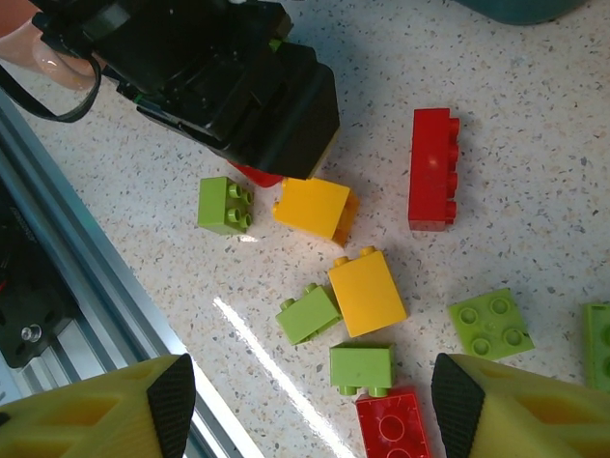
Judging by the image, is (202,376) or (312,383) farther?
(202,376)

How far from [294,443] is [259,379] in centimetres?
4.3

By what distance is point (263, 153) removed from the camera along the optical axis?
17.4 cm

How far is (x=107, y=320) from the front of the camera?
29.1 cm

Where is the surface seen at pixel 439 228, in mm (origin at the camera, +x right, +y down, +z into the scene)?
(77, 0, 215)

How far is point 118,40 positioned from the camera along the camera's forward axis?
134mm

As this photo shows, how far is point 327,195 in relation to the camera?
0.712ft

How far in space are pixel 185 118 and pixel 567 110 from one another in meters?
0.211

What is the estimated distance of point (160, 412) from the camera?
74mm

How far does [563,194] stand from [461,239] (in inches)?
2.33

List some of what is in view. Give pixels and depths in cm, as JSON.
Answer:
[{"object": "yellow-orange brick", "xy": [365, 292], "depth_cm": 19.9}, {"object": "legos", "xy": [490, 324], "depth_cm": 18.9}]

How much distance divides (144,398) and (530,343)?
7.18 inches

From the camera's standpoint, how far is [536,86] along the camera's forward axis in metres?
0.223

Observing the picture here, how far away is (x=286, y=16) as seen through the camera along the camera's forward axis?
0.154 metres

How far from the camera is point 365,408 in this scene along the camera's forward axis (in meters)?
0.196

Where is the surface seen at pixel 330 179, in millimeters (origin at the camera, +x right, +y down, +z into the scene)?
(17, -33, 251)

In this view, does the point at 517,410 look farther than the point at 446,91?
No

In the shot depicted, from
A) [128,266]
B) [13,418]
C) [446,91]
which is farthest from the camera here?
[128,266]
